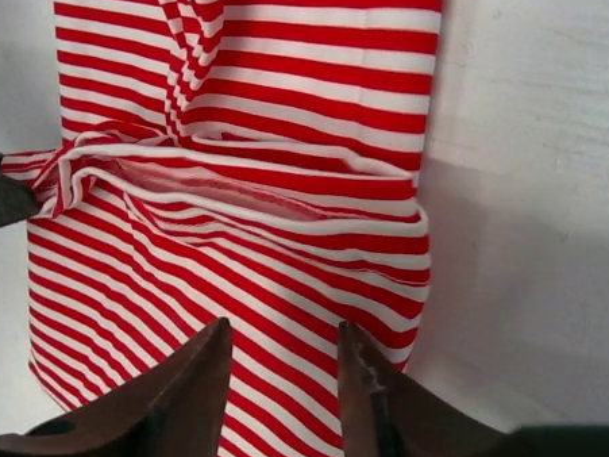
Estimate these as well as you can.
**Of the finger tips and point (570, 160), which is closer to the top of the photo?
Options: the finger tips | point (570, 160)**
point (570, 160)

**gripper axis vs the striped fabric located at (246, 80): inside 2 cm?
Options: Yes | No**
No

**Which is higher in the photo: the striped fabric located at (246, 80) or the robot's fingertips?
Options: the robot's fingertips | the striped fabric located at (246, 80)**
the striped fabric located at (246, 80)

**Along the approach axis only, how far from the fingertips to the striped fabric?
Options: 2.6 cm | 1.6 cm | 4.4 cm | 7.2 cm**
7.2 cm

